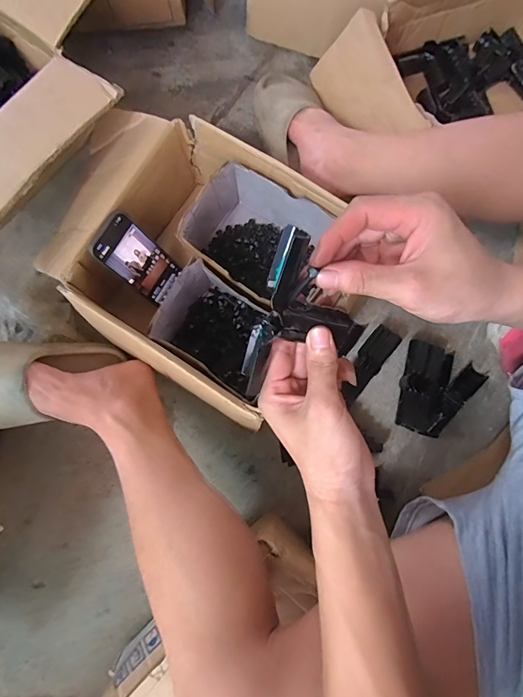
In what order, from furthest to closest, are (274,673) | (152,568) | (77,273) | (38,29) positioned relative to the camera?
(38,29)
(77,273)
(152,568)
(274,673)

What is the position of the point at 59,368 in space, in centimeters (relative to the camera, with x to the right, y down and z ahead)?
(-25.9, 2.5, 48.4)

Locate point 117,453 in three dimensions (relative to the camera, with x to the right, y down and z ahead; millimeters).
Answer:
(-171, 124, 447)

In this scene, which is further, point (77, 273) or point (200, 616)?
point (77, 273)

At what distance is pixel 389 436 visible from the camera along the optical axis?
569 mm

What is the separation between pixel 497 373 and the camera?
1.925ft

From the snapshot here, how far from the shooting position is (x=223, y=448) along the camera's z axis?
0.57 m

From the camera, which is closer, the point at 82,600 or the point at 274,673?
the point at 274,673

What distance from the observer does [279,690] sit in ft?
0.99

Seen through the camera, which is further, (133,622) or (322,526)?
(133,622)

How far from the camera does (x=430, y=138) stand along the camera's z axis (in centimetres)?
46.4

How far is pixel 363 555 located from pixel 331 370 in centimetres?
13.1

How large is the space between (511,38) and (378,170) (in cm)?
45.5

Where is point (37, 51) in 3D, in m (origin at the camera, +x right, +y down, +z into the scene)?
(-0.365, -0.484, 0.614)

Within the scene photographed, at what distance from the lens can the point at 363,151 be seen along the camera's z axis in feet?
1.67

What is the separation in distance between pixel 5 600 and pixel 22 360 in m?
0.33

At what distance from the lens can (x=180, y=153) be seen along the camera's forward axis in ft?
1.82

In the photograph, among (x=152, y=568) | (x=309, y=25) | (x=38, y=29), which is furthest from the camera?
(x=309, y=25)

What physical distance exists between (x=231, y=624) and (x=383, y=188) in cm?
53.1

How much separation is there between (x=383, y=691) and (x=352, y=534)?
98mm

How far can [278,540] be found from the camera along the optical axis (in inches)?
17.09

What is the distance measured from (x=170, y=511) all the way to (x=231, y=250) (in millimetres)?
381

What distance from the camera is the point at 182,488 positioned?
1.371ft
